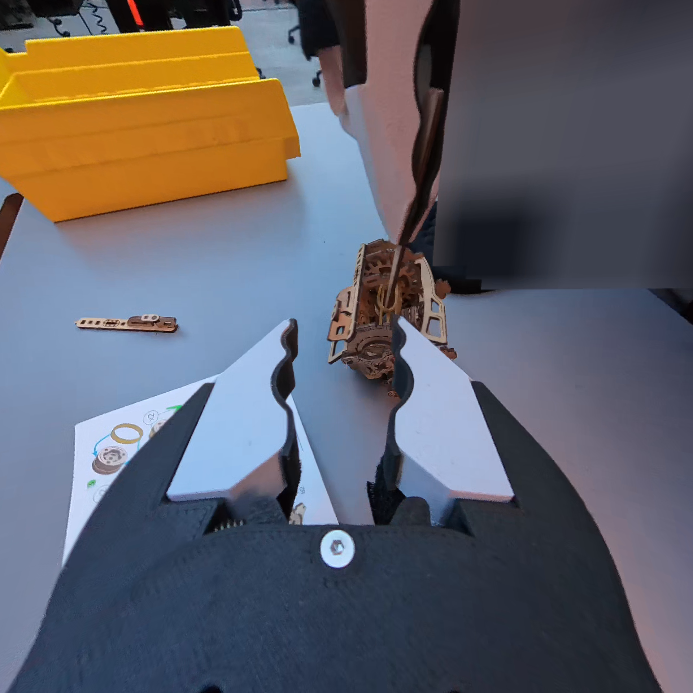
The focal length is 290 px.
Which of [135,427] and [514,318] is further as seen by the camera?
[514,318]

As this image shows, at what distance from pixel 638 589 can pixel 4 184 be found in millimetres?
694

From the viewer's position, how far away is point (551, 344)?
0.24 metres

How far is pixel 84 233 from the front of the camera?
31.0cm

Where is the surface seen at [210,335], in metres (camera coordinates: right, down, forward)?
(-0.113, -0.009, 0.242)

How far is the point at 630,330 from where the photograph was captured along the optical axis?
252 mm

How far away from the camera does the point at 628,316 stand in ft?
0.86

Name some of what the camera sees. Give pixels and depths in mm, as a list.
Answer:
- half-built wooden model [360, 311]: 176 mm
- loose flat wooden strip [127, 324]: 240 mm
- printed instruction sheet [108, 442]: 193 mm

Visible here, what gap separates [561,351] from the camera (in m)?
0.24

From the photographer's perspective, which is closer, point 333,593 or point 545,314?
point 333,593

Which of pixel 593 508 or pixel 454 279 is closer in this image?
pixel 593 508

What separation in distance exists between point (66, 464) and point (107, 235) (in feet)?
0.79

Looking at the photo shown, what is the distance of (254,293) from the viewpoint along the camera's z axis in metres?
0.27

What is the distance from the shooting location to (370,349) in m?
0.17

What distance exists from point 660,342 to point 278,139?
420 mm

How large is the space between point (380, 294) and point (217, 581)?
0.16 metres

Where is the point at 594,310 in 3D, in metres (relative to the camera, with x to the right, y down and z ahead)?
(0.225, -0.032, 0.264)

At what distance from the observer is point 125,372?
22.2 cm
